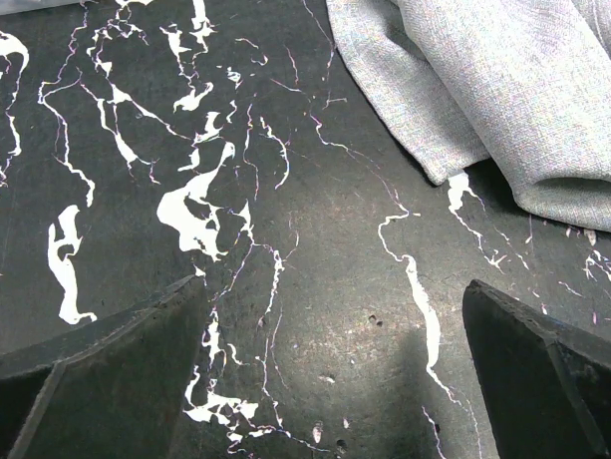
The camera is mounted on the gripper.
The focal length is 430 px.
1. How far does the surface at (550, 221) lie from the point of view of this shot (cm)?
~19.7 cm
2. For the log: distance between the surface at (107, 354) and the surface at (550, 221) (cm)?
~19.3 cm
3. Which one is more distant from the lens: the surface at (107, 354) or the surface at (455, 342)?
the surface at (455, 342)
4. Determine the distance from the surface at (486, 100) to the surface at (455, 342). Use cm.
~10.6 cm
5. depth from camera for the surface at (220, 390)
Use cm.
~16.8 cm
